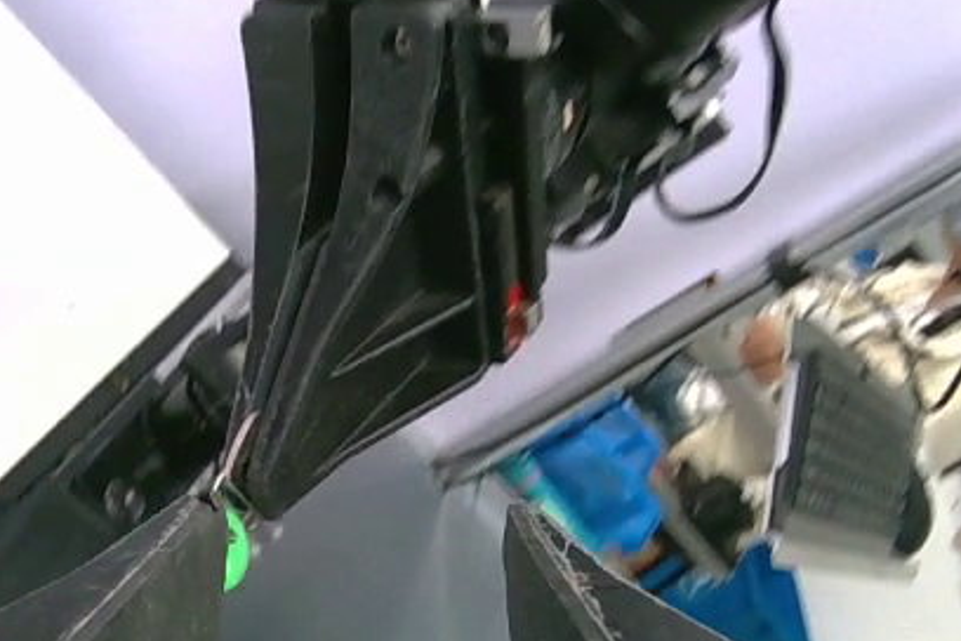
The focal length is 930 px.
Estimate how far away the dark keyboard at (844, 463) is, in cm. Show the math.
Actual size ~ 15.5 cm
Opposite edges: (834, 544), (859, 359)
Apparent size = sqrt((859 - 834)**2 + (544 - 359)**2) = 187 px
Depth = focal length * actual size / apparent size = 930 * 15.5 / 187 = 77.1 cm
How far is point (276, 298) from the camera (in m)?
0.224
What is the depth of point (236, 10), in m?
0.808
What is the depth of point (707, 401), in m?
1.565
